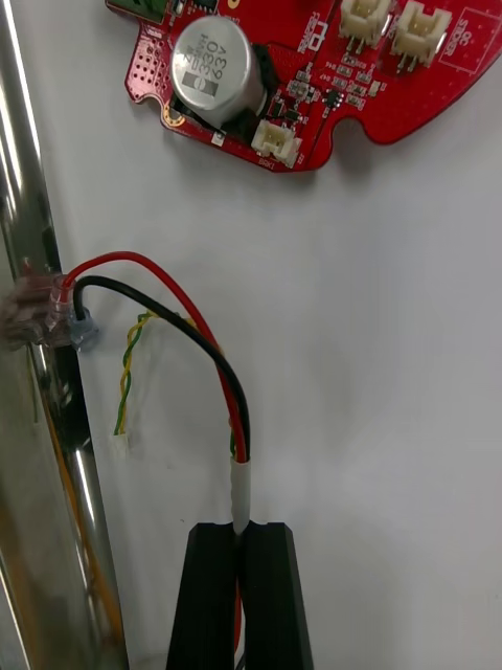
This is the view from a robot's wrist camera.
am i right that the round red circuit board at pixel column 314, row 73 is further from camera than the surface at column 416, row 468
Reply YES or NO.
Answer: NO
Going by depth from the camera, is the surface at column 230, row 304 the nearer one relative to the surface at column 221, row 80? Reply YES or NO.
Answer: NO
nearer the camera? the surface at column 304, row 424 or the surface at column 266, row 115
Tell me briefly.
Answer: The surface at column 266, row 115, I think.
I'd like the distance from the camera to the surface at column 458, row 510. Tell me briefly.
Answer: The surface at column 458, row 510 sits about 11.7cm away.
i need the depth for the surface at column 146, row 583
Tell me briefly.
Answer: Roughly 14.1cm.
